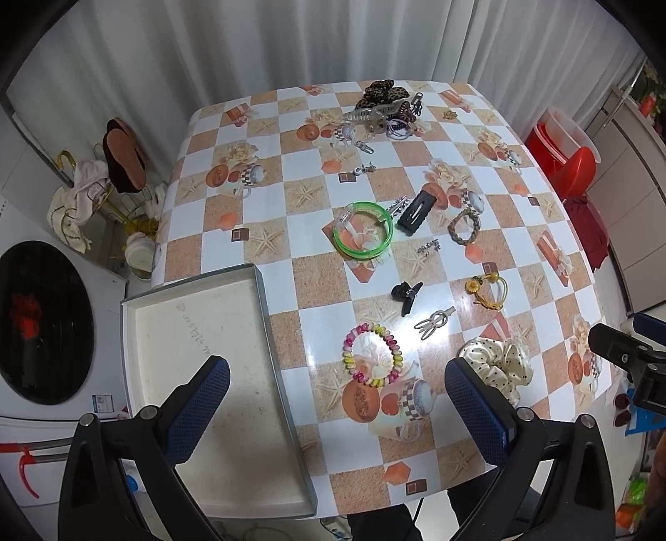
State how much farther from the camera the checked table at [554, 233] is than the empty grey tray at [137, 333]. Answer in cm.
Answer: 6.1 centimeters
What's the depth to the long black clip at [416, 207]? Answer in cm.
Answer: 34.1 centimeters
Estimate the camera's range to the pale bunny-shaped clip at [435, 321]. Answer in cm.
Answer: 29.0 centimeters
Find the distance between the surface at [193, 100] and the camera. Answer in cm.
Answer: 54.8 centimeters
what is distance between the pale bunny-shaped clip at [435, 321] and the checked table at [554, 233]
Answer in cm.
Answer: 31.3 centimeters
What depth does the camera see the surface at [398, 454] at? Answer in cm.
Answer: 24.1 centimeters
